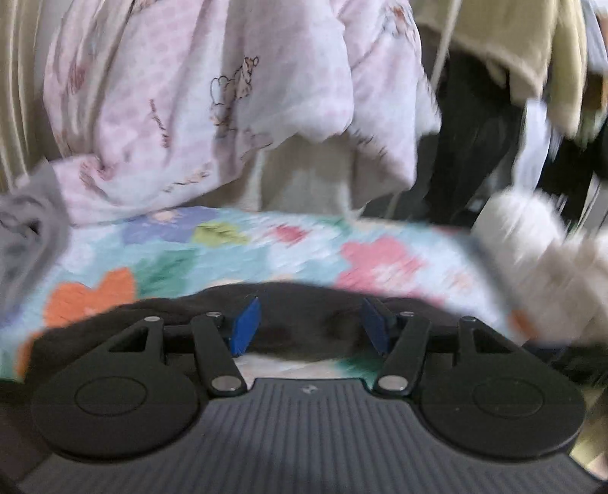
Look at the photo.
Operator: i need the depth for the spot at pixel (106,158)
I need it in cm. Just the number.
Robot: 30.4
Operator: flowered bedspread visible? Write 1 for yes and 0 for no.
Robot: 1
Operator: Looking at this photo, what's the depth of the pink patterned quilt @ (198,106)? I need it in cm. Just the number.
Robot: 34.6
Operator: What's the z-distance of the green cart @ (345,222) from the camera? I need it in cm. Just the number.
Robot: No green cart in this image.
